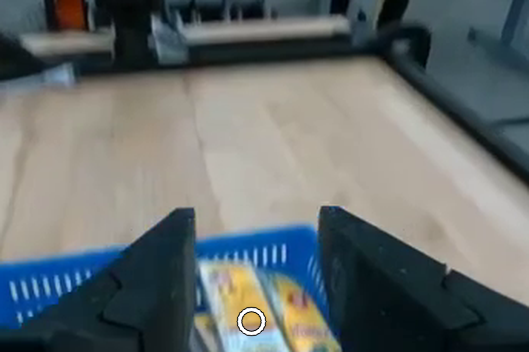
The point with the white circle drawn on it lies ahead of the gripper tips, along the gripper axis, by 14.0 centimeters.
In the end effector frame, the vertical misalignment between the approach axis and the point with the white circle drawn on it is 14.7 centimeters down.
